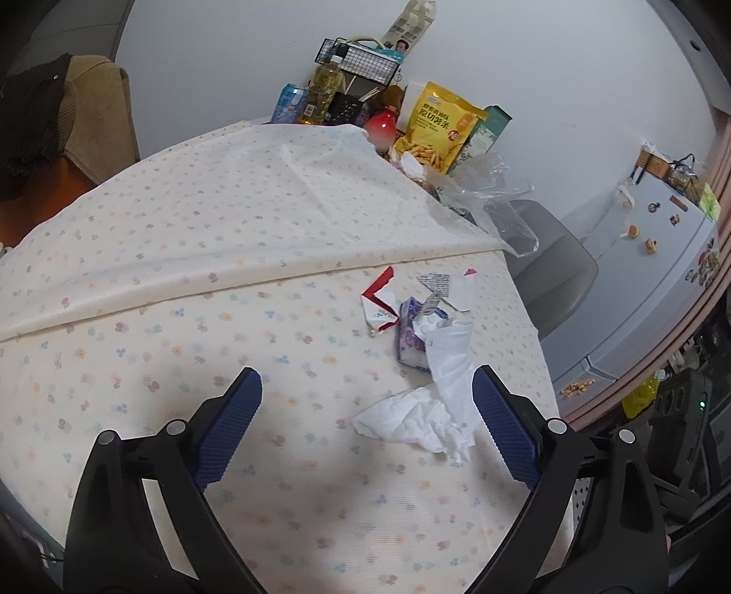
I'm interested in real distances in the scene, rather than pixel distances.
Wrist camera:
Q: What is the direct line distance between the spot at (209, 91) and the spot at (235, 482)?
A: 1303 mm
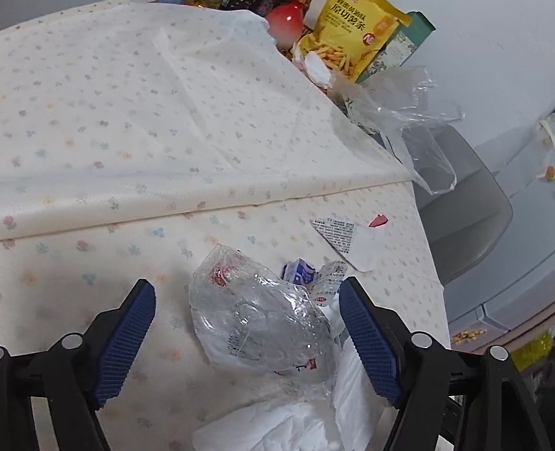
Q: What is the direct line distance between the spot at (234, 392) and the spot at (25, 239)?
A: 150 mm
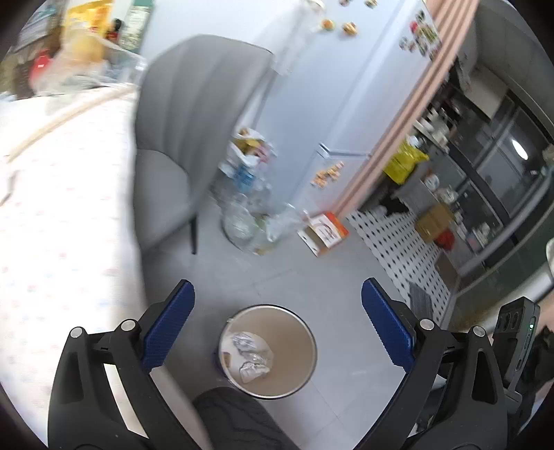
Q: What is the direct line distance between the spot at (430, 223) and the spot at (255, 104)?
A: 2180 mm
